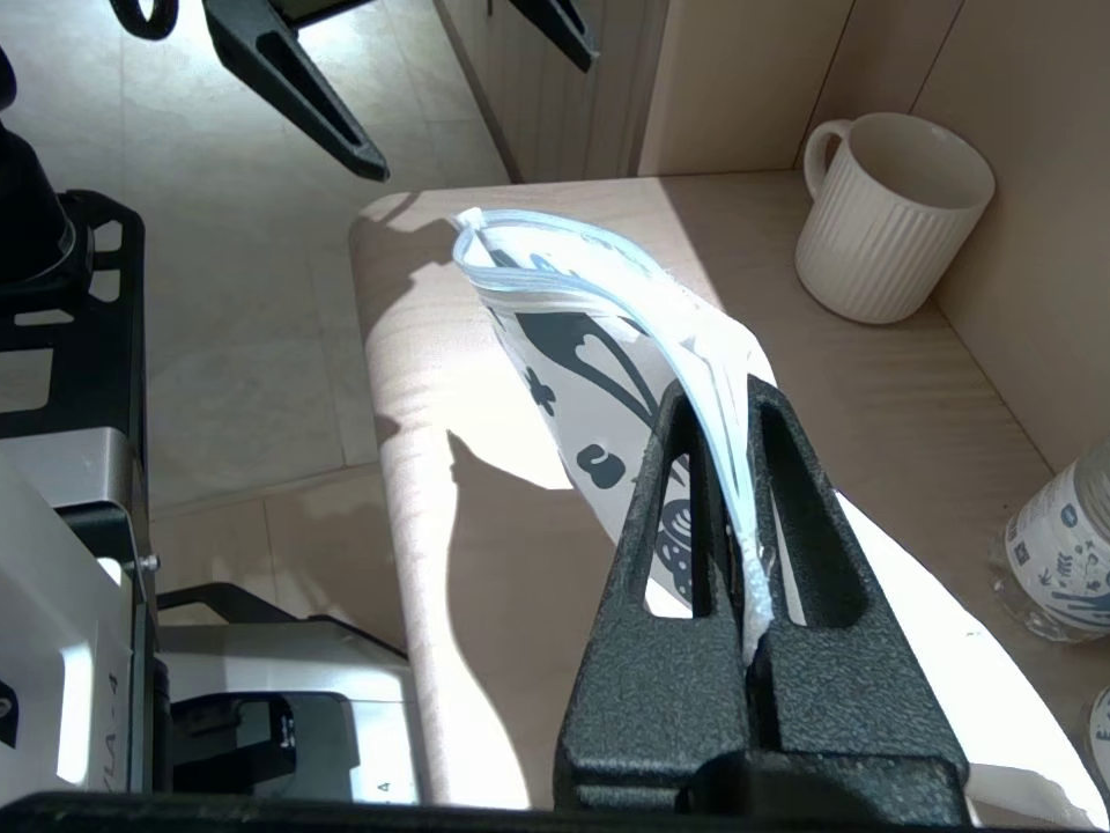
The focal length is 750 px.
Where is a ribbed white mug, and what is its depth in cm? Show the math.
Location: (898, 241)
Endpoints: (816, 297), (930, 123)
Size in pixels = √((930 − 816)² + (297 − 123)²) = 208 px
Physical size ≈ 12.2 cm
Distance = focal length × physical size ÷ size in pixels = 750 × 12.2 ÷ 208 = 44.0 cm
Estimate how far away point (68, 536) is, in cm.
33.2
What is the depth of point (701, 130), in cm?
50.9
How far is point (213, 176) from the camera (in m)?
1.553
